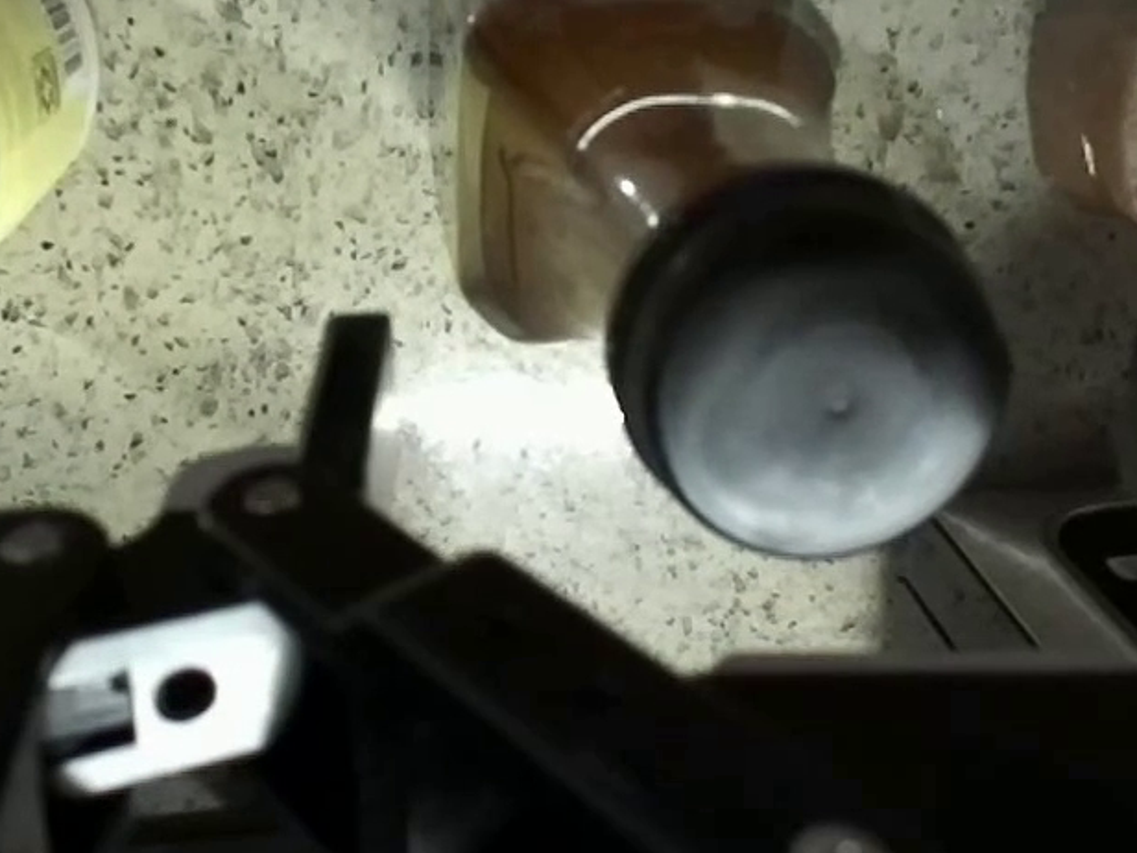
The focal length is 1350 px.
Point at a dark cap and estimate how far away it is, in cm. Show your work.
Position in the image: (807, 355)
Endpoints: (707, 198), (906, 529)
Apparent size = sqrt((906 - 707)**2 + (529 - 198)**2) = 386 px
Real size ~ 4.2 cm
Distance = focal length * real size / apparent size = 1350 * 4.2 / 386 = 14.7 cm
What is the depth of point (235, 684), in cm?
11.5
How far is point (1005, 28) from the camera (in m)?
0.354
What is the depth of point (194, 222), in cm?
34.4
